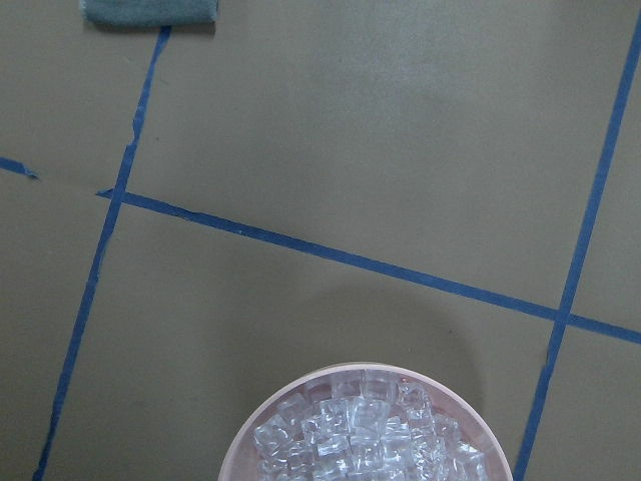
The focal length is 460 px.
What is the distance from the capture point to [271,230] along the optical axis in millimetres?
409

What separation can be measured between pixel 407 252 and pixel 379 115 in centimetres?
12.2

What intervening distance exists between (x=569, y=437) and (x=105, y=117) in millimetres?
495

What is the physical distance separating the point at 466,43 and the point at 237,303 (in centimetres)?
30.4

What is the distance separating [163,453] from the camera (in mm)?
407

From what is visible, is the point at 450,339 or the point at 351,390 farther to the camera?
the point at 450,339

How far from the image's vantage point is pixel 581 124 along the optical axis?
40.4 centimetres

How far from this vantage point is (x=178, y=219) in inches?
16.17

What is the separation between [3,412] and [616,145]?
59.1 cm

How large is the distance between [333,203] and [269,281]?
0.288 feet

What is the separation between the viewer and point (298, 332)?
407 mm

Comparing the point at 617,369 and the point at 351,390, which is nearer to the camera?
the point at 351,390

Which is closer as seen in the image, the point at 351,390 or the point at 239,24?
the point at 351,390

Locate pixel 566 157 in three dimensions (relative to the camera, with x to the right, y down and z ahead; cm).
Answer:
(21.4, -7.1, 40.4)

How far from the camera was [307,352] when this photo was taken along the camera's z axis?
40.6 cm

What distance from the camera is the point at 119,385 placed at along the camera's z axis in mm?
409

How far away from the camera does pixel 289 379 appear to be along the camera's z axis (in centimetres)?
40.6

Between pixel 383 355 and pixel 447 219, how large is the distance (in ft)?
0.430

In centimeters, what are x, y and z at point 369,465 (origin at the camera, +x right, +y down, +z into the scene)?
(3.5, 16.9, 34.5)

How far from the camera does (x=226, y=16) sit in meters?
0.412

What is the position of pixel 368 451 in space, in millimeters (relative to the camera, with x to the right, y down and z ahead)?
(34, 158, 343)
